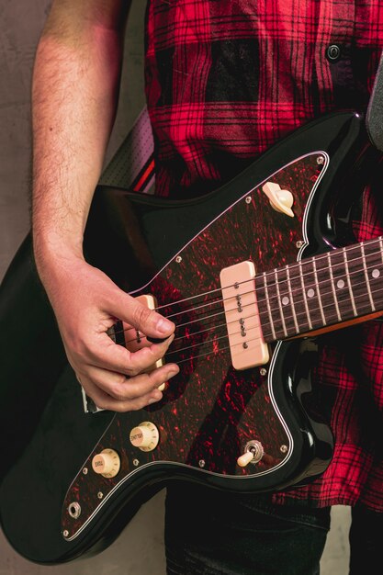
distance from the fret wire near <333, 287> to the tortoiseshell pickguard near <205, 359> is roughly 14.8 cm
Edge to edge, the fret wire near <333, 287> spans 0.2 cm.
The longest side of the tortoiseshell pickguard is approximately 38.7 cm.
